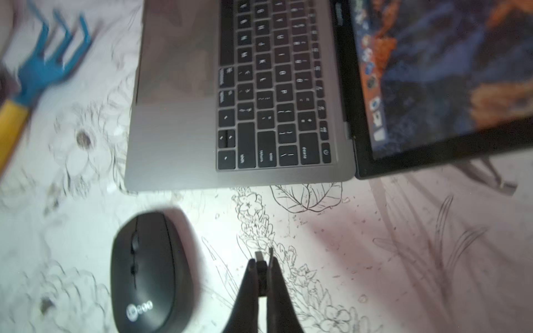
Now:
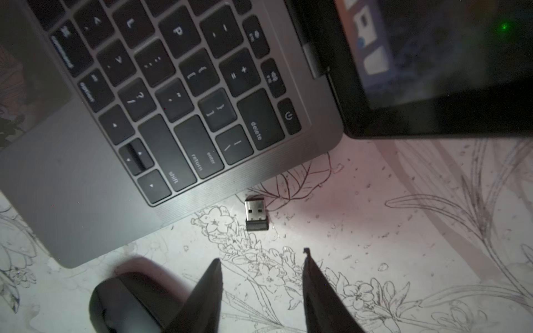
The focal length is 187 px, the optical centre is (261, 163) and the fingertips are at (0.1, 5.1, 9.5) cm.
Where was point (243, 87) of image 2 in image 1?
[305, 128]
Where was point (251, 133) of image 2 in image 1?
[301, 152]
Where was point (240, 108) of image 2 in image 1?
[300, 137]
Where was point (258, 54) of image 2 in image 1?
[319, 116]
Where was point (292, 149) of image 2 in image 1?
[321, 172]
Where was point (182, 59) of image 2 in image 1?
[280, 103]
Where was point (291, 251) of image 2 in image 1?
[294, 252]
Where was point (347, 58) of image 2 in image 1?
[366, 132]
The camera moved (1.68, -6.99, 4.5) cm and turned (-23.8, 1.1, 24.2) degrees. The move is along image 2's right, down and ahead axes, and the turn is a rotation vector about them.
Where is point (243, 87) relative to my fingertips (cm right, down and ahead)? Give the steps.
In image 1: (305, 128)
Lens distortion: small
Without the rotation = (305, 128) rotated by (23.8, -1.1, -24.2) degrees = (270, 19)
Parallax in y = 19 - 87 = -68 px
Pixels from centre = 19 - 163 = -144 px
Depth = (focal length * move down - pixels from centre * move ahead) / parallax = (187 * (-6.99) - (-144) * 4.5) / (-68) = (-1307.13 - (-648)) / (-68) = -659.13 / (-68) = 9.7 cm
Right of the camera ≈ -1.0 cm
Down from the camera ≈ -3.7 cm
From the fingertips = (right, down, depth) - fingertips = (-1.0, -3.7, 9.7) - (0.1, 5.1, 9.5) = (-1.1, -8.8, 0.2) cm
Would the fingertips close on that exact spot? no
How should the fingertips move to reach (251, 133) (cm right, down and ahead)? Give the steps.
In image 1: (301, 152)
Lens distortion: small
Without the rotation = (301, 152) rotated by (23.8, -1.1, -24.2) degrees = (276, 52)
Parallax in y = 52 - 133 = -81 px
Pixels from centre = 52 - 163 = -111 px
Depth = (focal length * move down - pixels from centre * move ahead) / parallax = (187 * (-6.99) - (-111) * 4.5) / (-81) = (-1307.13 - (-499.5)) / (-81) = -807.63 / (-81) = 10.0 cm
Right of the camera = (x - centre x) * depth / focal length = (251 - 261) * 10.0 / 187 = -0.5 cm
Down from the camera = (y - centre y) * depth / focal length = (133 - 163) * 10.0 / 187 = -1.6 cm
From the fingertips = (right, down, depth) - fingertips = (-0.5, -1.6, 10.0) - (0.1, 5.1, 9.5) = (-0.6, -6.7, 0.5) cm
Would the fingertips close on that exact spot? no
